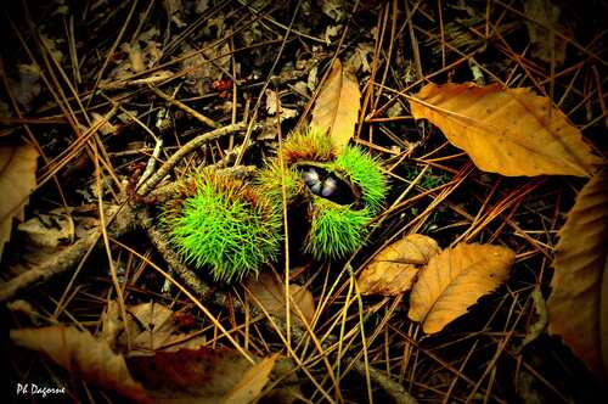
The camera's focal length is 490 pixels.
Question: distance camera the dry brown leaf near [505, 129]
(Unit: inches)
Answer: Roughly 9.5 in from the viewpoint.

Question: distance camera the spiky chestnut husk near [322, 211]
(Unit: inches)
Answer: Roughly 9.4 in from the viewpoint.

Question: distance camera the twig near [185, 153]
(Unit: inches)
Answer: Roughly 10.0 in from the viewpoint.

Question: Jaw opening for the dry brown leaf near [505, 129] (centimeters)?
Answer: Something like 4.4 cm.

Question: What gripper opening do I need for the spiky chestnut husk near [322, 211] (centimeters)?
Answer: I'd estimate 6.5 cm.

